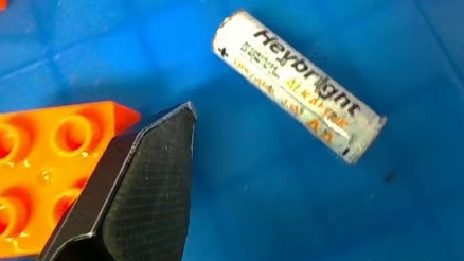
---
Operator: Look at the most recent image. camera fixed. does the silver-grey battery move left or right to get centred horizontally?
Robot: left
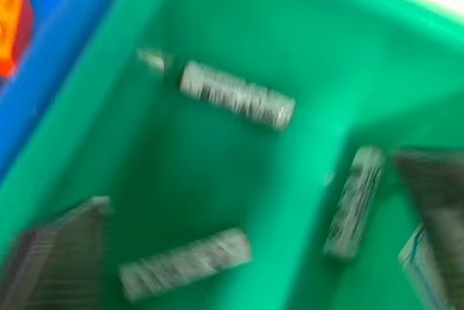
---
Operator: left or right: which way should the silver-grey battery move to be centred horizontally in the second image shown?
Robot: right
